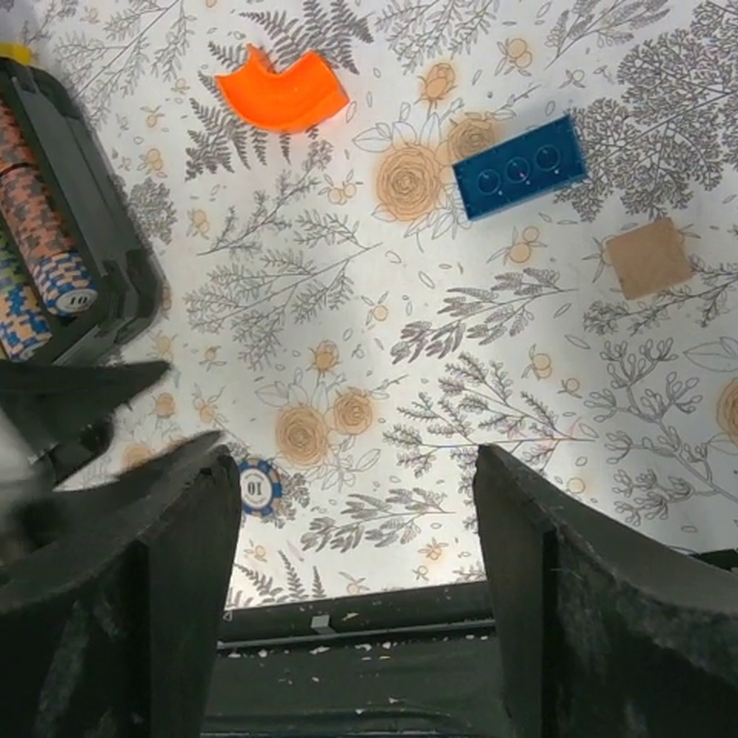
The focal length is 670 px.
Give me the width of the blue brick located at column 532, row 162, please. Close to 0.031 m.
Estimate how far from the lens the blue brick located at column 532, row 162 is. Approximately 0.340 m.
The blue brick located at column 532, row 162: how long? I'd put the blue brick located at column 532, row 162 at 0.064 m.
